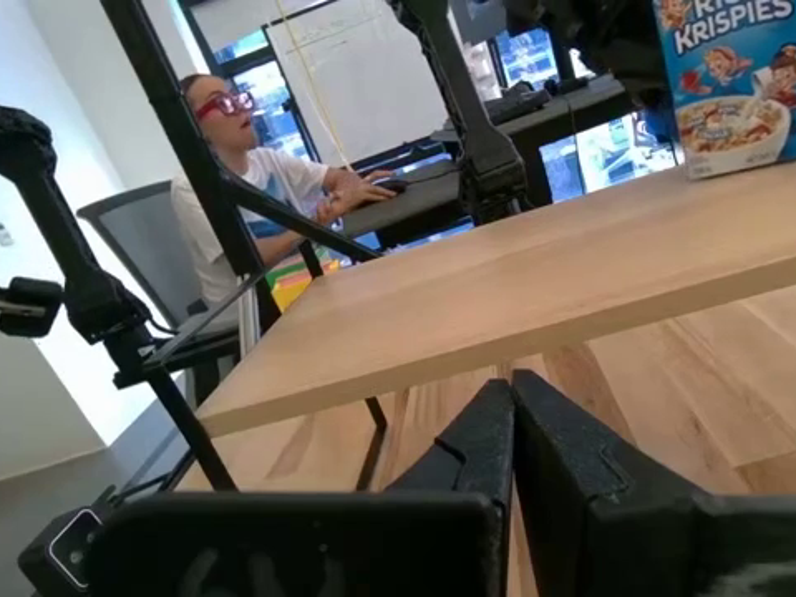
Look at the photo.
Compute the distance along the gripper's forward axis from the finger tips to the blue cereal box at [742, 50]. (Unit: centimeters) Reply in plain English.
About 21.8 cm along the axis.
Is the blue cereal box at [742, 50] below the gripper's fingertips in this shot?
No.
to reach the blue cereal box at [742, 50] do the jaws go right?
yes
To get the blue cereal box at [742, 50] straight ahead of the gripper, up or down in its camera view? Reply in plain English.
Up, as the camera sees it.
